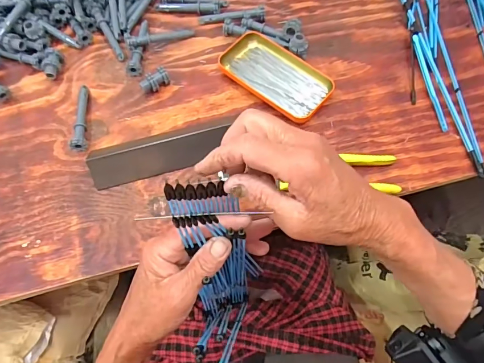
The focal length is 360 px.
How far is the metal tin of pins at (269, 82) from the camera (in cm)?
47.3
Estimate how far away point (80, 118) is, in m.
0.443
